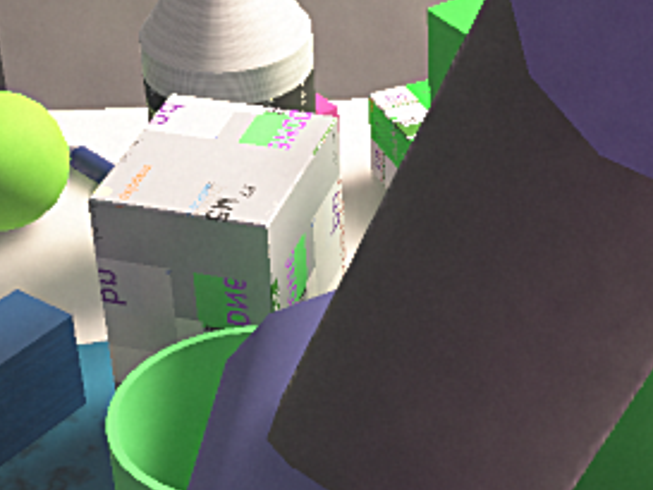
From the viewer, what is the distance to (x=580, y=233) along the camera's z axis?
32.2cm

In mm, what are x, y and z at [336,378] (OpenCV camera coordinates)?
(2, 25, 364)

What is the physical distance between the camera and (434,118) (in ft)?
1.120

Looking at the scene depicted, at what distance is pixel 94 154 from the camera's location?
910mm

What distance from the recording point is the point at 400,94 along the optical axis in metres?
0.883

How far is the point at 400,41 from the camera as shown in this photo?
118.1 cm

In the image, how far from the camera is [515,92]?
32.0 cm

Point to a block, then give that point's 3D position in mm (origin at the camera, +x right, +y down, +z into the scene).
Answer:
[5, 376], at (-119, 49, 730)

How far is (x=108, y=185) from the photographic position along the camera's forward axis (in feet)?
2.179

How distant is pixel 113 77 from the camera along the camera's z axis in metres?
1.194
